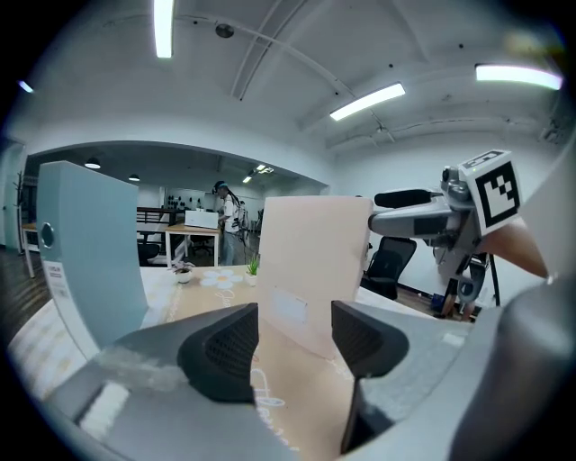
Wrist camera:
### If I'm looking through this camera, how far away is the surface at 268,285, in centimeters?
31.5 cm

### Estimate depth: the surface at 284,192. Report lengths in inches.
218.3 in

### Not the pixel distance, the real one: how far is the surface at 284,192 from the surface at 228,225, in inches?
155.1 in

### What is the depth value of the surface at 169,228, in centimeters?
156.2 cm

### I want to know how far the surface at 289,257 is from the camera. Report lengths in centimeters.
27.8 cm

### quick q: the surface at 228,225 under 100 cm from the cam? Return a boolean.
false

